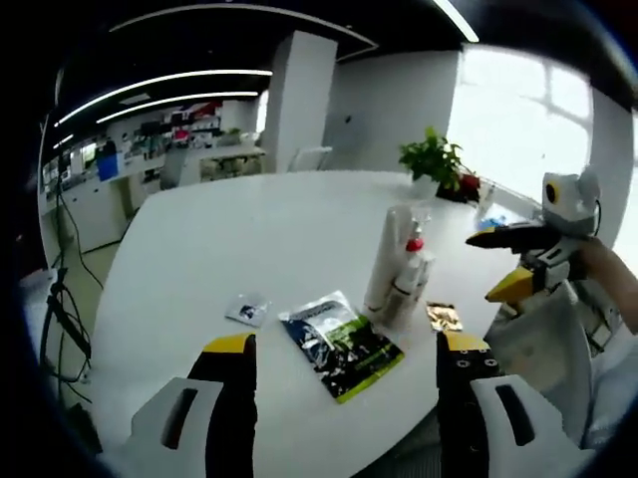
The point at (391,191) has a depth from the camera of 103.3 cm.
Seen from the camera, of the point at (336,201) and the point at (507,346) the further one is the point at (336,201).
The distance from the camera to the point at (312,257) is 44.3 cm.
distance from the point at (355,137) to the point at (336,201) is roughly 258.8 cm
The point at (193,194) has a depth from the camera of 72.0 cm.
